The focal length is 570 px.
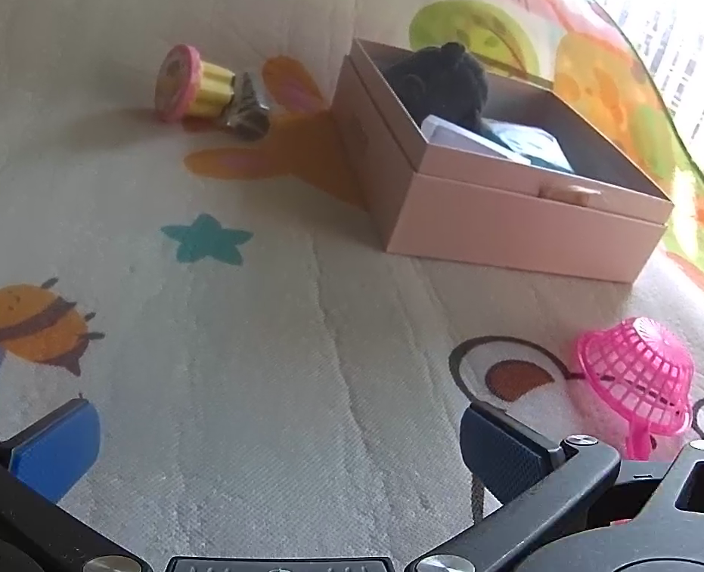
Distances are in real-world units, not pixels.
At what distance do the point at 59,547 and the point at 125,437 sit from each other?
0.424 feet

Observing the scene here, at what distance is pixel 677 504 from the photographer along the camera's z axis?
74 mm

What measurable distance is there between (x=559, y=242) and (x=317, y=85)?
0.808ft

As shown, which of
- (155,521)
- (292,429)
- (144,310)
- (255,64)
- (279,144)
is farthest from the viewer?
(255,64)

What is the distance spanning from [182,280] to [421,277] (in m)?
0.129

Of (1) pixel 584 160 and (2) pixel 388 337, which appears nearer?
(2) pixel 388 337

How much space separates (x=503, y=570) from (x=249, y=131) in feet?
1.210

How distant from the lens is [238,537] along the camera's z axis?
166 mm

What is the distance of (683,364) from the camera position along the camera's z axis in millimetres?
260

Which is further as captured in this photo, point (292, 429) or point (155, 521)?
point (292, 429)

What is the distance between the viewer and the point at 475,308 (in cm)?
30.2

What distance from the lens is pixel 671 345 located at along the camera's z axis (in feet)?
0.887

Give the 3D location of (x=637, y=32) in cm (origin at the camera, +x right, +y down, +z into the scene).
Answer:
(140.3, -117.2, 225.9)

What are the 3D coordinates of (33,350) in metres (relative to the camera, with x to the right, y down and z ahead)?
(-0.124, 0.026, 0.196)

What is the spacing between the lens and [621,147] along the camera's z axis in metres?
0.614

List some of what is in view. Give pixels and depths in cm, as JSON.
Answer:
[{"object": "mat", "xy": [201, 412], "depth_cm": 20.1}]

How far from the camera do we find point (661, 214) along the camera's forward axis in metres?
0.339

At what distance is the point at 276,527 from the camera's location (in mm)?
173
